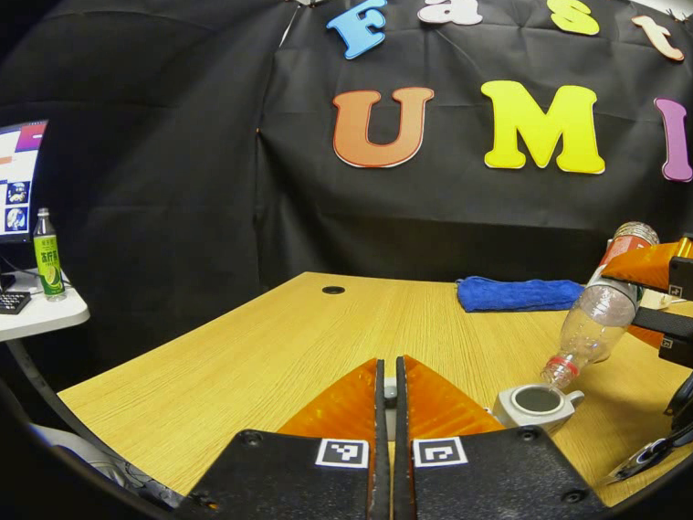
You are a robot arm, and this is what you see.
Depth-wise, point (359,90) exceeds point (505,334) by 373 mm.
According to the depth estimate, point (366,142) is 799 mm from the camera.
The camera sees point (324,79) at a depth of 818 mm.
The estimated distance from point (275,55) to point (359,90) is 410 mm.
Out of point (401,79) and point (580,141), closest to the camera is point (580,141).
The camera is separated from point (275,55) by 821 mm.
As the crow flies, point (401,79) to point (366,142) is 272 mm.
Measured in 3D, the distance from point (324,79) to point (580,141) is 840 mm.
